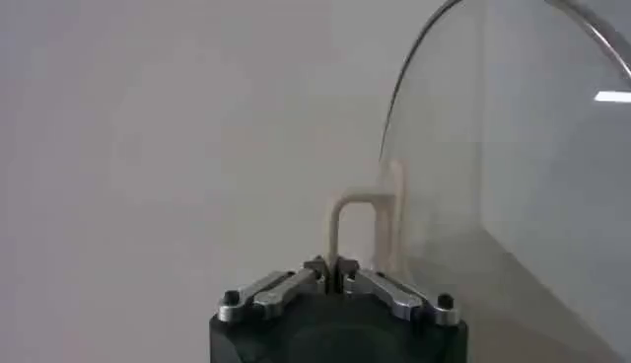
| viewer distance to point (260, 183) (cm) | 63 |
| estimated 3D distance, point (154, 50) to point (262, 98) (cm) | 20 |
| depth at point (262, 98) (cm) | 58 |
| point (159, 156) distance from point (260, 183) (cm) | 20 |
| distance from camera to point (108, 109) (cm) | 59 |
